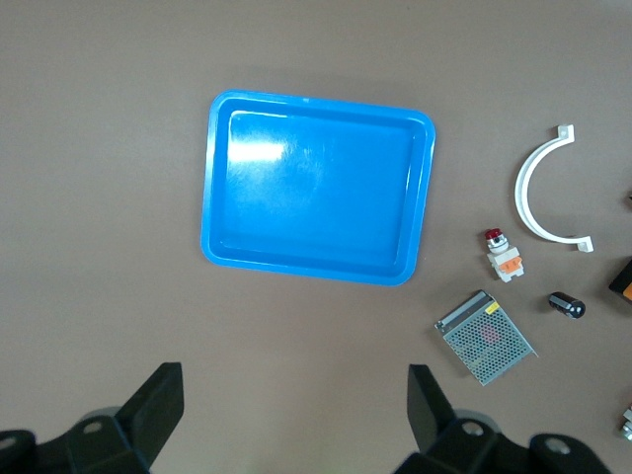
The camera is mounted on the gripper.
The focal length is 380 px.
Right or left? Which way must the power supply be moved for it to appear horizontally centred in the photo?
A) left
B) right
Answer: A) left
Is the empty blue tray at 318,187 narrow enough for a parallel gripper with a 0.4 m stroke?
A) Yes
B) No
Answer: A) Yes
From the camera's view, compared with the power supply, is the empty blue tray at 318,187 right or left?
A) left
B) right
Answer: A) left
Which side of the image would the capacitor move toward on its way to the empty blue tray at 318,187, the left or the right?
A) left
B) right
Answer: A) left
